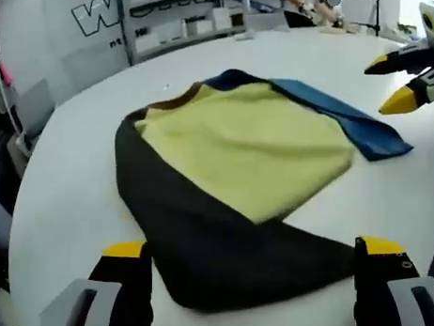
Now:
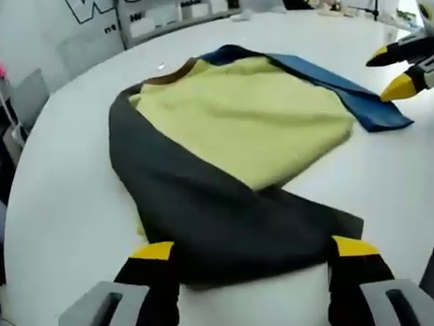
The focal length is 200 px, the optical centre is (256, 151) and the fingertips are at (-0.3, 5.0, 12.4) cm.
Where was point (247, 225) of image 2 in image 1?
[249, 258]
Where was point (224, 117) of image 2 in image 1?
[227, 147]
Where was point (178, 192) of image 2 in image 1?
[182, 223]
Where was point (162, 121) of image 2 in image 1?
[167, 150]
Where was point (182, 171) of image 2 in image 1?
[187, 204]
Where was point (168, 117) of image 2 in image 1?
[173, 146]
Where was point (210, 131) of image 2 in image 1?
[214, 163]
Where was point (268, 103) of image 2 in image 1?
[270, 133]
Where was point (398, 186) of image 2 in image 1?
[396, 215]
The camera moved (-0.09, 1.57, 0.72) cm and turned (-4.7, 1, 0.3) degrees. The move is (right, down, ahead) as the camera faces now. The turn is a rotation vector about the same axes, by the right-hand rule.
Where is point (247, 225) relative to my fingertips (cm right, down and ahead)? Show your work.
Match in image 1: (249, 258)
Lens distortion: too large to triangulate
Estimated depth ≈ 12.5 cm
Right of the camera ≈ -0.6 cm
Down from the camera ≈ 4.9 cm
Offset = (right, down, depth) - fingertips = (-0.6, 4.9, 12.5) - (-0.3, 5.0, 12.4) = (-0.3, -0.1, 0.1) cm
Between the fingers? yes
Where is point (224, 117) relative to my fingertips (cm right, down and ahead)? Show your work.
Match in image 1: (227, 147)
Lens distortion: small
Without the rotation = (227, 147) rotated by (4.7, -1, -0.3) degrees = (223, 131)
Parallax in y = 131 - 117 = 14 px
Pixels from centre = 131 - 151 = -20 px
Depth = (focal length * move down - pixels from centre * move ahead) / parallax = (200 * 1.57 - (-20) * 0.72) / 14 = (314 - (-14.4)) / 14 = 328.4 / 14 = 23.5 cm
Right of the camera = (x - centre x) * depth / focal length = (224 - 256) * 23.5 / 200 = -3.8 cm
Down from the camera = (y - centre y) * depth / focal length = (117 - 151) * 23.5 / 200 = -4.0 cm
Offset = (right, down, depth) - fingertips = (-3.8, -4.0, 23.5) - (-0.3, 5.0, 12.4) = (-3.5, -9.0, 11.1) cm
Between the fingers? no
